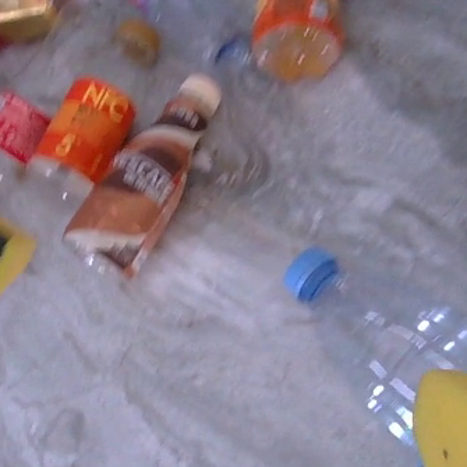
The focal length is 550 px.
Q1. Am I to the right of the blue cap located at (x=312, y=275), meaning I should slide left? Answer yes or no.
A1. no

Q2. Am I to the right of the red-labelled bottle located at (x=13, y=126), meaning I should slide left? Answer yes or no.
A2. yes

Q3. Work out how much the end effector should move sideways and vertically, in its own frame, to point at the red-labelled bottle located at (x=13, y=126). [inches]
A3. left 5.2 in, then down 2.6 in

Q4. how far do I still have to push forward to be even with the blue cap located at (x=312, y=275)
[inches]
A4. 7.4 in

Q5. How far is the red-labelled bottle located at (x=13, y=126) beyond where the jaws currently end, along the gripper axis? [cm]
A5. 36.1 cm

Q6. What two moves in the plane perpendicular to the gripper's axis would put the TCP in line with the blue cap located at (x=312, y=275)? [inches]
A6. right 3.0 in, then down 3.9 in

